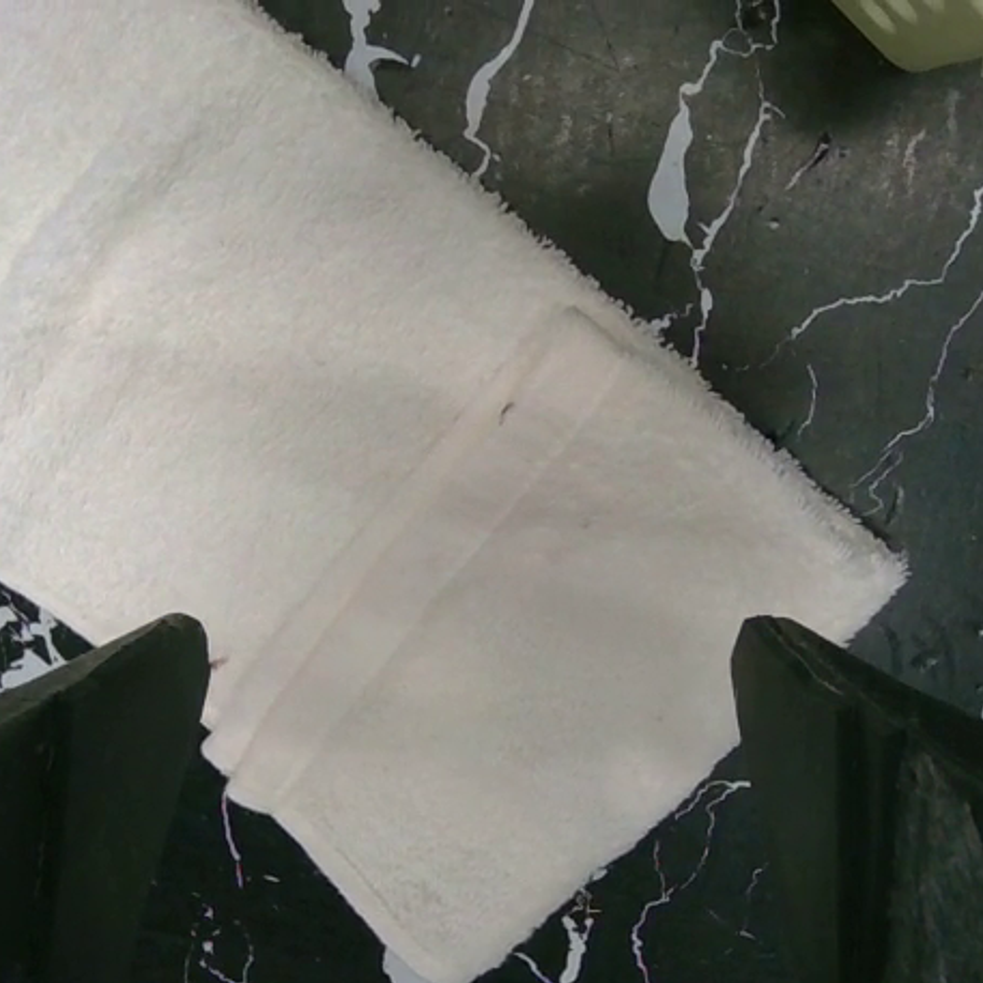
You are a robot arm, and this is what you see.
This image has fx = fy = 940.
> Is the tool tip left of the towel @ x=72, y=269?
no
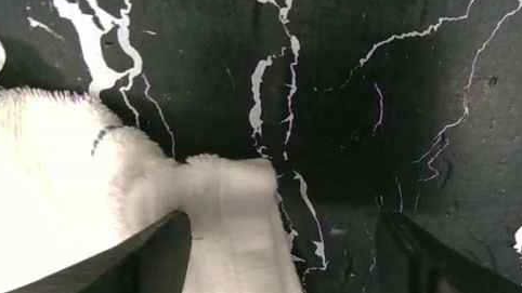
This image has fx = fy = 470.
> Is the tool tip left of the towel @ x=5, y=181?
no
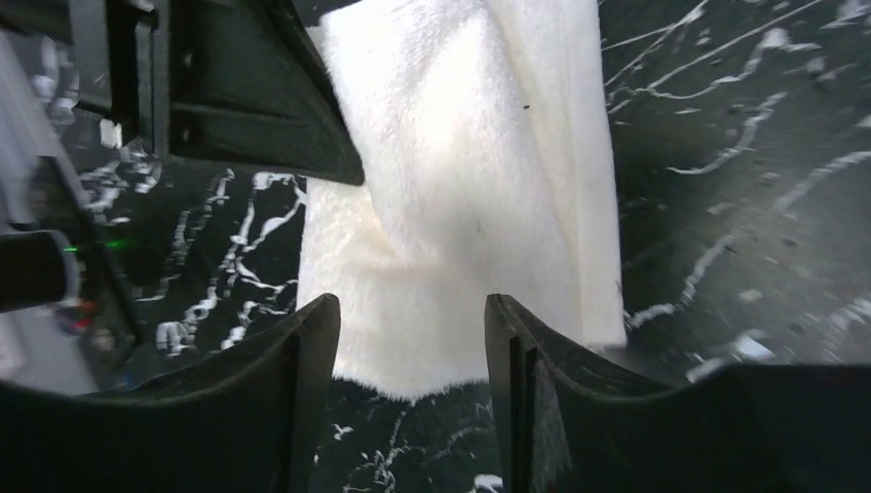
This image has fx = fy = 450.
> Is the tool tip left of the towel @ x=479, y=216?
yes
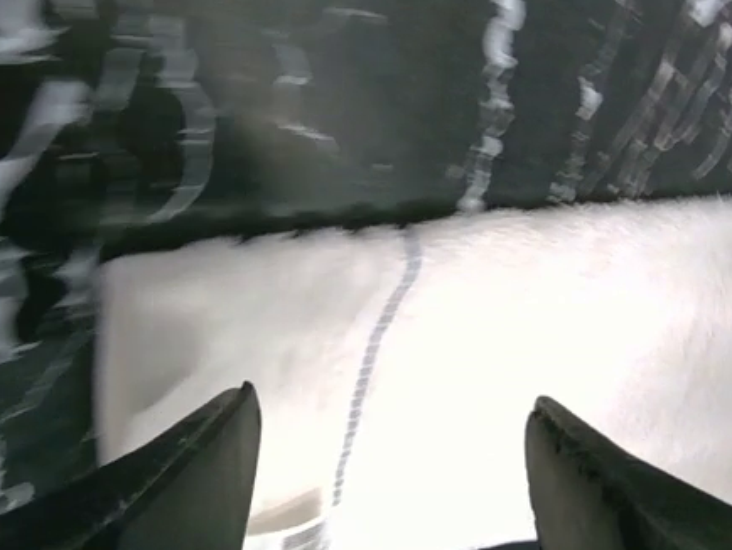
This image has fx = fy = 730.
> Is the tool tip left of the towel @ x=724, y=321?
yes
